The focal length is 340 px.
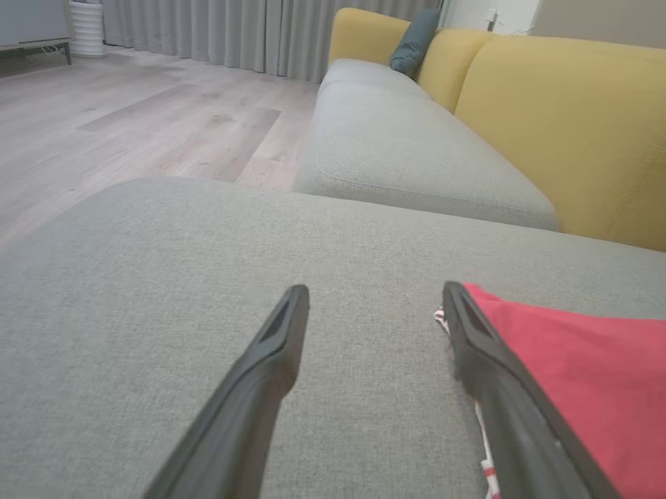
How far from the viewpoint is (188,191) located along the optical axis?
433 mm

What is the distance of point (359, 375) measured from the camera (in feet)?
0.736

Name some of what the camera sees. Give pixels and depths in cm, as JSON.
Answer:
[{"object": "red garment", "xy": [617, 388], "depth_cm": 19.3}]

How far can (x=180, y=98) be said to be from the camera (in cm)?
219.5

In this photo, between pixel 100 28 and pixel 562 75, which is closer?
pixel 562 75

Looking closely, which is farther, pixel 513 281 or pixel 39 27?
pixel 39 27

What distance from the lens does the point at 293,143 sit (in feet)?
6.000

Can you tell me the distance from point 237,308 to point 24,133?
1.701m

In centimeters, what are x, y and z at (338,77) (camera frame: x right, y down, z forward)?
(3.0, -82.4, 165.4)

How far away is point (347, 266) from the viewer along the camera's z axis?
0.321m

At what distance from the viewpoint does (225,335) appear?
243mm

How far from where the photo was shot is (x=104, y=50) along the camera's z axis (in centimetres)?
290.2

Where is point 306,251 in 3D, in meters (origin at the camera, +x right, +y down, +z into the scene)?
(-0.025, 0.002, 0.337)

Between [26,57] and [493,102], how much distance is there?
3091 millimetres

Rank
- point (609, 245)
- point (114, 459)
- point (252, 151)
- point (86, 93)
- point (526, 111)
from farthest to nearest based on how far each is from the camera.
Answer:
point (86, 93)
point (252, 151)
point (526, 111)
point (609, 245)
point (114, 459)

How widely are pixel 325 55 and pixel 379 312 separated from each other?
12.177 feet

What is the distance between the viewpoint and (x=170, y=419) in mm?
194

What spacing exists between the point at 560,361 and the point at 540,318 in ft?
0.105
